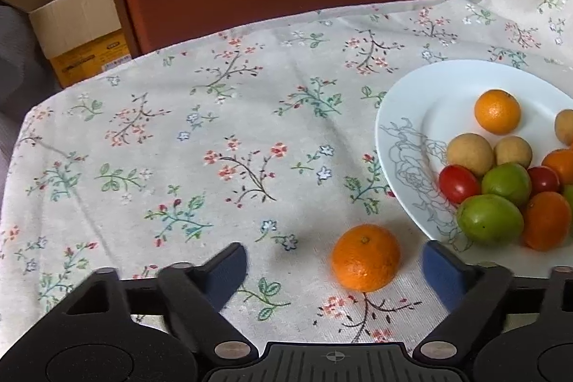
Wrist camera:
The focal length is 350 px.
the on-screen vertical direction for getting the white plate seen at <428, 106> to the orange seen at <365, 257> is down
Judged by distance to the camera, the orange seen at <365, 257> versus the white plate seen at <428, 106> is closer.
